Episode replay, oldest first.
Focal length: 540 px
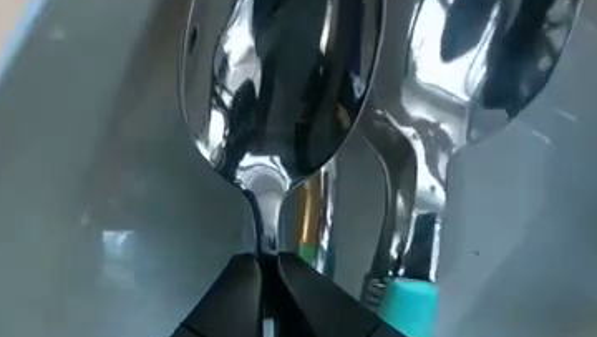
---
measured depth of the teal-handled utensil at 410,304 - 12.1 centimetres
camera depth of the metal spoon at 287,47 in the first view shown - 10.4 centimetres
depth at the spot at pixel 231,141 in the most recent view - 10.6 centimetres
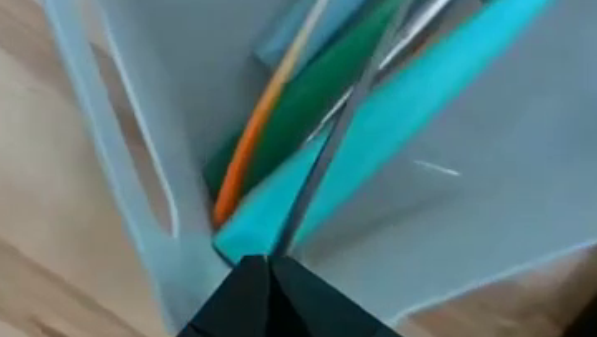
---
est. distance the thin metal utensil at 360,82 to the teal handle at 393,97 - 1.1 centimetres
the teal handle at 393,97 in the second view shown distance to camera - 14.7 centimetres
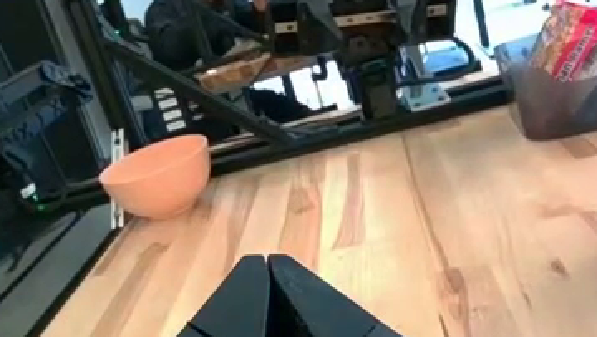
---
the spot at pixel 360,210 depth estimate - 56.2 centimetres
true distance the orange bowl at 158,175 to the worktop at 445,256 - 32.8 centimetres
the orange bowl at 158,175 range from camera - 60.8 centimetres
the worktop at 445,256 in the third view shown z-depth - 44.2 centimetres
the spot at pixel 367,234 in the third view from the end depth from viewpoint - 12.7 centimetres
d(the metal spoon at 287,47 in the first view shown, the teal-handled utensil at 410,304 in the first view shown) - 6.1 centimetres
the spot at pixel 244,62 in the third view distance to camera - 181.7 centimetres
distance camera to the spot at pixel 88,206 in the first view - 13.5 centimetres
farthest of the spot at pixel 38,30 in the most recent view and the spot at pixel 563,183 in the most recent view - the spot at pixel 38,30 in the most recent view
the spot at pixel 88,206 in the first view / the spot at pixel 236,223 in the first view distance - 3.9 centimetres
